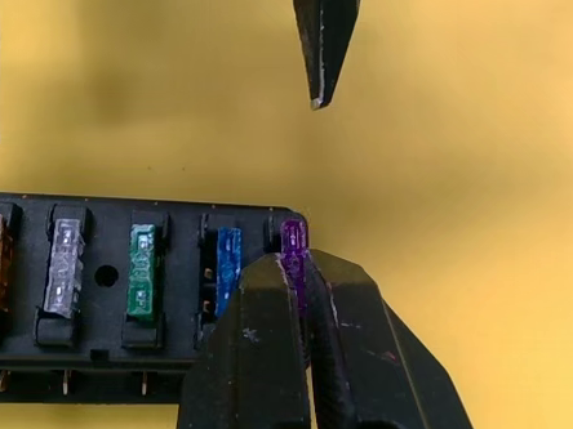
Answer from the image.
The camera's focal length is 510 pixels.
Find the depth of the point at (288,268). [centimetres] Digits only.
9.7
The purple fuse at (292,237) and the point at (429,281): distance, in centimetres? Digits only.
5.3
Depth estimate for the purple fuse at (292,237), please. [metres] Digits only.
0.111
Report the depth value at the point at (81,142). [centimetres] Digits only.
13.5
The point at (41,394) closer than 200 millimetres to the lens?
Yes.
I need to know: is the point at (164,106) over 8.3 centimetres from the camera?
Yes.
